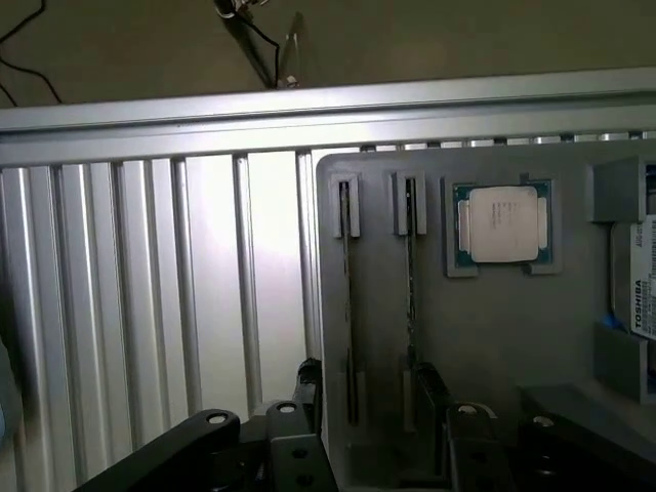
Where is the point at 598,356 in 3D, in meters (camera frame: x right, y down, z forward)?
(0.158, 0.062, 0.233)

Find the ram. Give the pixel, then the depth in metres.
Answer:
[347, 297], 0.223 metres

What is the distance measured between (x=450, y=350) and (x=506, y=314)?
39 millimetres

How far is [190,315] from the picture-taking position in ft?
0.843

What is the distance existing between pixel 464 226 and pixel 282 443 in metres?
0.171

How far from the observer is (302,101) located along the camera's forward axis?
0.245m

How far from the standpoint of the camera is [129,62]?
112.1cm

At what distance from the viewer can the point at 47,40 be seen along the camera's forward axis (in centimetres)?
112.8

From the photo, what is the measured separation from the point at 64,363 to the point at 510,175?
0.301 meters

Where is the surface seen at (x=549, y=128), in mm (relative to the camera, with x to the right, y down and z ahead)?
(133, -73, 240)

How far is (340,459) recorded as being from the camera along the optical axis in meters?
0.243

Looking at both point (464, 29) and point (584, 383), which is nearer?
point (584, 383)

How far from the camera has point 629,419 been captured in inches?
9.40

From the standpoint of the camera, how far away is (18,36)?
3.711 feet

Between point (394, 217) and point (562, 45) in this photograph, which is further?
point (562, 45)

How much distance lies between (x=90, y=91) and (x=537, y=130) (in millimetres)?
1247

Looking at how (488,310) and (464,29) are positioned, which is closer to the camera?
(488,310)

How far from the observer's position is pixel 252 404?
25.6 cm
